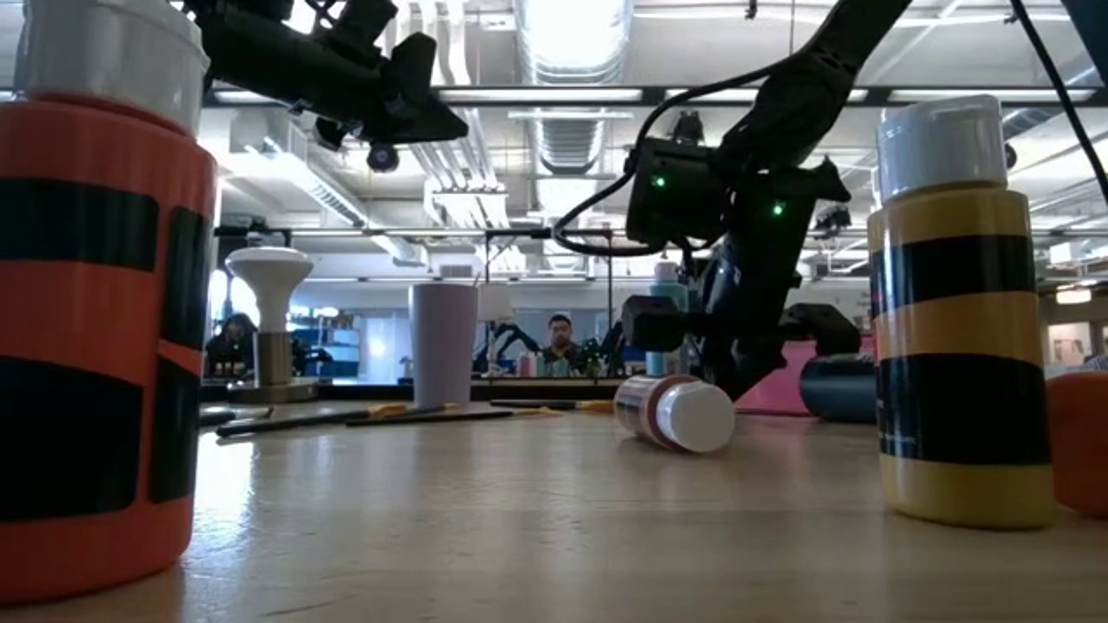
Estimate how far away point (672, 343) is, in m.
0.423
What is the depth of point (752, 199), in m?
0.393
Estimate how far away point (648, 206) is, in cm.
40.4
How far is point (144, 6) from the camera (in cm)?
37.5
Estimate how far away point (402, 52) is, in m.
0.404
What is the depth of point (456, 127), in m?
0.514
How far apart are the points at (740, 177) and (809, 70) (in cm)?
8.5
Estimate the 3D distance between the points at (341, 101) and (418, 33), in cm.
8.6
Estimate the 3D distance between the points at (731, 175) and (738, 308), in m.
0.098
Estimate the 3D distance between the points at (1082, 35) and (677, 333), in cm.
36.4
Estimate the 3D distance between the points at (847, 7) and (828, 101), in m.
0.079
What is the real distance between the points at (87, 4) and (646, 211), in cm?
39.7
